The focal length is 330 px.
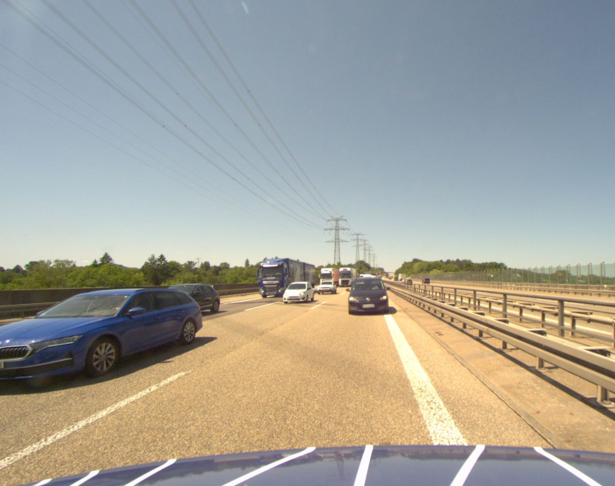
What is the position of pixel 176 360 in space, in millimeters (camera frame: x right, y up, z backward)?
(-2766, -2610, -7635)

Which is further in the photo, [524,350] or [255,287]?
[255,287]

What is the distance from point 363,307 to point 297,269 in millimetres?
24663

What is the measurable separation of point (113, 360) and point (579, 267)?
4304 centimetres

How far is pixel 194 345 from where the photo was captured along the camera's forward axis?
9.43 meters

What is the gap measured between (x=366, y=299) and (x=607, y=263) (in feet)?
105

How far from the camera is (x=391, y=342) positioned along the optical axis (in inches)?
311

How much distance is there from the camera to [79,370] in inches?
225

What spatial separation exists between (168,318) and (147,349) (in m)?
0.93

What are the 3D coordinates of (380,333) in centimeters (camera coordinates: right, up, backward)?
(222, -268, -934)

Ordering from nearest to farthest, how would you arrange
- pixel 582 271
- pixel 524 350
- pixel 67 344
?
pixel 524 350 → pixel 67 344 → pixel 582 271

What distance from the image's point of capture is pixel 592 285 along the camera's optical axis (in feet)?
98.3

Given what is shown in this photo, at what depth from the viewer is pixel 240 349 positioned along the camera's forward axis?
841 centimetres

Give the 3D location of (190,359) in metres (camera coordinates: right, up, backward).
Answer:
(-2.49, -2.61, -7.67)

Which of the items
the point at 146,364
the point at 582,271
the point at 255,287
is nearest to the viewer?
the point at 146,364

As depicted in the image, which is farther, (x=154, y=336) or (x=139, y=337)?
(x=154, y=336)

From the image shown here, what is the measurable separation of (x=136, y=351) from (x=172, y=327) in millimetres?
1234

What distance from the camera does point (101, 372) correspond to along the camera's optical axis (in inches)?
241

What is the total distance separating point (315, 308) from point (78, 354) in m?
13.9

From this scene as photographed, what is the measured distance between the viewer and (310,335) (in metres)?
9.82

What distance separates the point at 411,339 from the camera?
8.25 meters

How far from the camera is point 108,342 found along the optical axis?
247 inches

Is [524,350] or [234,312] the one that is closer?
[524,350]
